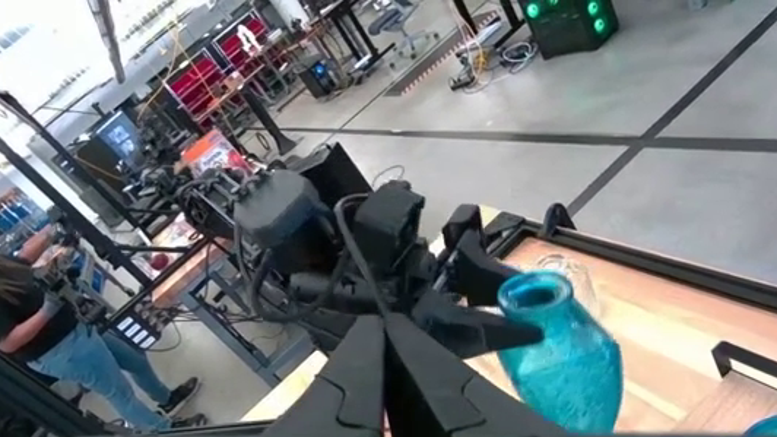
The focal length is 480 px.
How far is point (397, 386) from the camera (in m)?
0.083
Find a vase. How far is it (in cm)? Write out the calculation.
Position in the image: (561, 370)
Opposite edges: (500, 353), (618, 350)
Span in the image = √((618 - 500)² + (353 - 350)²) = 118 px
True span ≈ 7.5 cm
Depth = focal length × true span / span in the image = 480 × 7.5 / 118 = 30.5 cm
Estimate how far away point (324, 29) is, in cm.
523.0
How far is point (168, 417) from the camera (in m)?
2.832
